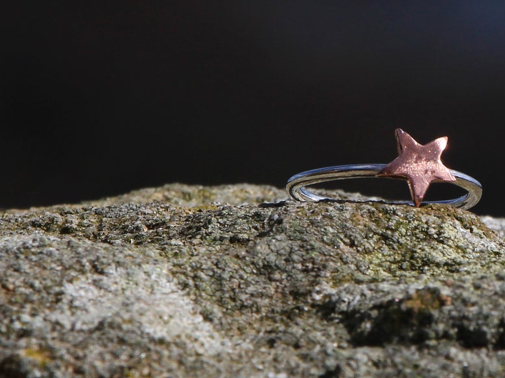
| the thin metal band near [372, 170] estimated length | 0.02 metres |
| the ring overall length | 0.02 metres |
